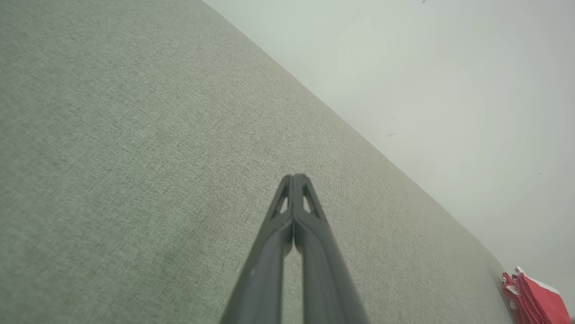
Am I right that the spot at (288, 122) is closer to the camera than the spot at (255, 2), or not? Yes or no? Yes.
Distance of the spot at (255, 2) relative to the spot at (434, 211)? About 58.4 centimeters.
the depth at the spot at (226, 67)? About 30.2 centimeters.
